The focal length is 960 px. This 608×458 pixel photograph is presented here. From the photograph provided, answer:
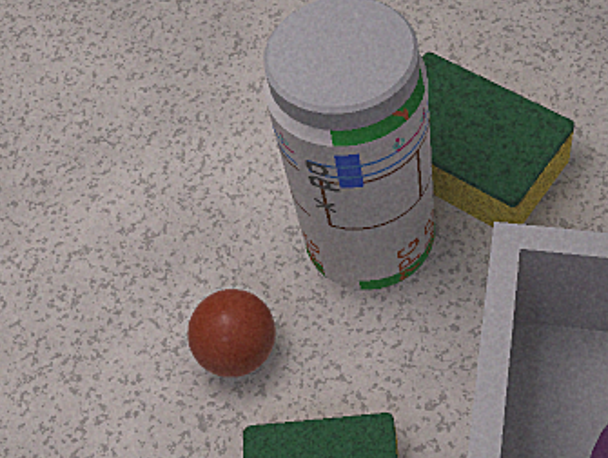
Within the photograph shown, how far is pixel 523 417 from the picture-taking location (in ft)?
1.48

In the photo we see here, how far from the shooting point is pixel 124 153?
57.2cm

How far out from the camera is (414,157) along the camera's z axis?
417 mm

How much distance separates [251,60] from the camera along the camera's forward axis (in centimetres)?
59.7

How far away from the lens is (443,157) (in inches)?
19.49

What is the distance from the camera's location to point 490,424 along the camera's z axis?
378 mm

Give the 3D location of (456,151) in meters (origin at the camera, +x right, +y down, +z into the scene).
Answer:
(0.080, -0.040, 0.496)

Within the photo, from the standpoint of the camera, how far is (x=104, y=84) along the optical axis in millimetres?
603

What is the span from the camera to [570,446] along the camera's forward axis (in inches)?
17.33

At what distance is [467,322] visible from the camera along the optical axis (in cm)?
48.3

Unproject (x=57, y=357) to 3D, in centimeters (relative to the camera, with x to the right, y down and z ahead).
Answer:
(-12.6, 6.5, 50.7)

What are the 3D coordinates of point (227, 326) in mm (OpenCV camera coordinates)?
(-35, 45, 455)
